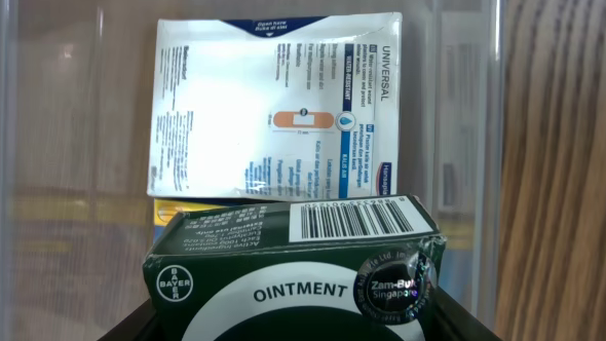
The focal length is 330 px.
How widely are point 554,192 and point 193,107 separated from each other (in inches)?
6.97

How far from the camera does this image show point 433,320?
69mm

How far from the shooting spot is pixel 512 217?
0.166 meters

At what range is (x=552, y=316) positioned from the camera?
16.5cm

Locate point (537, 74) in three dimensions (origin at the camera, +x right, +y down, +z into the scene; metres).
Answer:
(0.116, -0.048, 0.164)

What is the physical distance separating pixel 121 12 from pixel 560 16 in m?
0.236

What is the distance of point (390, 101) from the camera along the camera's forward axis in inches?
5.16

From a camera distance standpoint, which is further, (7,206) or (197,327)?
(7,206)

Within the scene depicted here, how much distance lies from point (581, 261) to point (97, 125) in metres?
0.274

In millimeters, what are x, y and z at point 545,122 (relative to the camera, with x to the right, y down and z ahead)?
(120, -24, 163)

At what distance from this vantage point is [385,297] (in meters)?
0.065

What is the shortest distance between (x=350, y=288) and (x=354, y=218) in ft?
0.052

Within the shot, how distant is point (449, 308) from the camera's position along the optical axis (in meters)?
0.068

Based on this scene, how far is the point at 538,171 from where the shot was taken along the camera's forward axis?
16.4 centimetres

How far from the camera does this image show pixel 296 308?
0.066 metres

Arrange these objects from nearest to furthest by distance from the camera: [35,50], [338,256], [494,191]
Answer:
[338,256]
[494,191]
[35,50]

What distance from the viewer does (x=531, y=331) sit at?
0.166 metres

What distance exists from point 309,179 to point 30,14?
209 millimetres

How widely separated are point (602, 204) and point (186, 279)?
0.638 ft

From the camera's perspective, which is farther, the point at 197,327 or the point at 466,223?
the point at 466,223

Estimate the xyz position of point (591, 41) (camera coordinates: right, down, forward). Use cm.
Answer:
(14.0, -6.2, 16.0)

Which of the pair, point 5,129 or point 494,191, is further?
point 5,129

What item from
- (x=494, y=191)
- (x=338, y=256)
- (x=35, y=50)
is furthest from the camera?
(x=35, y=50)
